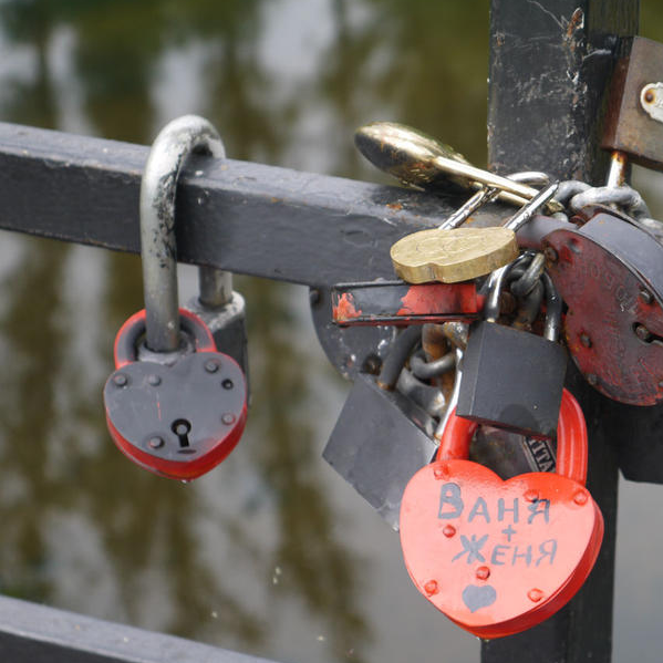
what is distance of the gray heart-shaped padlock at (175,403) to the camera
[1] 0.81 m [2] 0.43 m
[1]

Quick one: depth of the spot at pixel (87,162)?
[1] 0.84 m [2] 0.46 m
[1]

What's the range from the camera to the red round padlock at (500,532)?
[1] 1.71 m [2] 0.46 m [3] 0.71 m [4] 1.10 m
[3]

Find the depth of the spot at pixel (389,384).
[1] 0.79 m [2] 0.54 m
[1]

